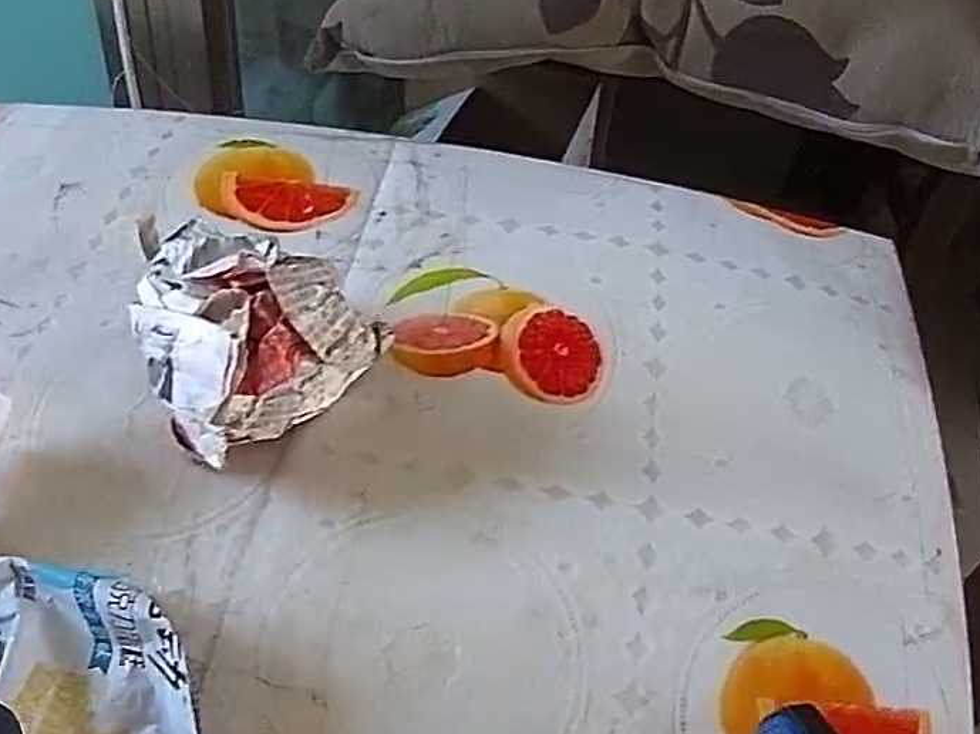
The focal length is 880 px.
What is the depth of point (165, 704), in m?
0.223
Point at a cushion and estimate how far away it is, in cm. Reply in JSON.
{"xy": [842, 16], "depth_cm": 46.4}
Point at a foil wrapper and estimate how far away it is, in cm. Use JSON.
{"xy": [249, 337], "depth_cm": 24.3}
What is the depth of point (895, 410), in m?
0.295
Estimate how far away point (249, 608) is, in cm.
25.1
